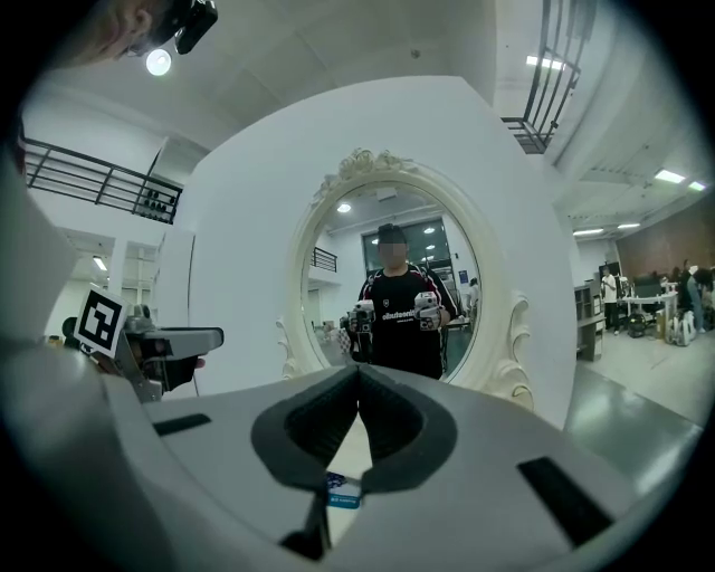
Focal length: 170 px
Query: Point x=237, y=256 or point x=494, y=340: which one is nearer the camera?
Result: point x=494, y=340
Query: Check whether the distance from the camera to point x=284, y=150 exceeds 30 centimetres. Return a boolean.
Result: true
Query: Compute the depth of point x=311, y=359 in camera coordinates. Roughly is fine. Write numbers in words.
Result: forty-three centimetres
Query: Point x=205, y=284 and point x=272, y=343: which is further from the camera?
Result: point x=205, y=284
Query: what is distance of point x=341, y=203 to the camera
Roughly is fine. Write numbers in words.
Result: forty-five centimetres
